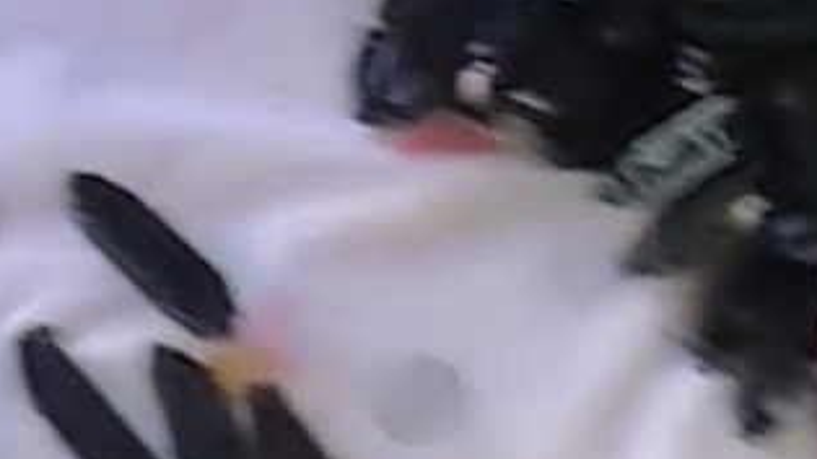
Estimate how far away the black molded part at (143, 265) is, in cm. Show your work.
Endpoints: (70, 180), (233, 331)
Real size ≈ 7.6 cm
Apparent size = √((233 - 70)² + (331 - 180)²) = 222 px
Focal length ≈ 1510 px
Depth = focal length · real size / apparent size = 1510 · 7.6 / 222 = 51.7 cm
